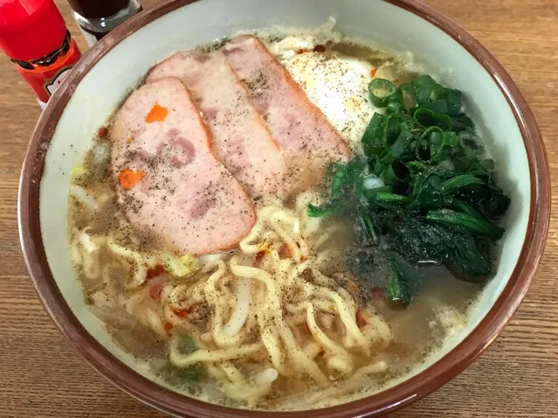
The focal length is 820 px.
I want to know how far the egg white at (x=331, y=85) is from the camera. About 34.6 cm.
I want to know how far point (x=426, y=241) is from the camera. About 30.4 cm.
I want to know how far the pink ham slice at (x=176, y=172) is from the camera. About 33.3 cm.
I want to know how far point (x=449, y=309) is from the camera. About 29.8 cm.
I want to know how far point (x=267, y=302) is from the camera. About 30.1 cm.
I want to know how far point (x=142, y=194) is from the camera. About 32.9 cm.
